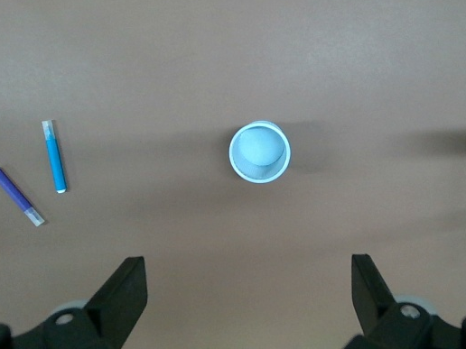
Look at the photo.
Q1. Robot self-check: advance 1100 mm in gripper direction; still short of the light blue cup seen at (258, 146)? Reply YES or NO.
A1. NO

